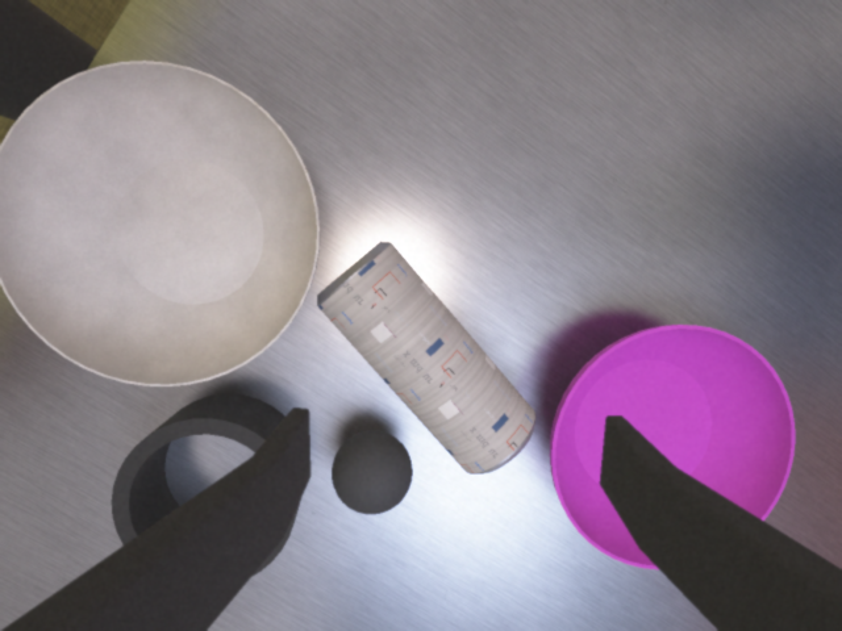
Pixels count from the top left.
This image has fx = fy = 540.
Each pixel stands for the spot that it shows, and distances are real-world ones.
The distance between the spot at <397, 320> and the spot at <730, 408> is 22.2cm.
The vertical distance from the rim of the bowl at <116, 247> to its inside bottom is 4.8cm.
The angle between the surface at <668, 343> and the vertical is 43 deg.
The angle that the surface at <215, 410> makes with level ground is 90 deg.
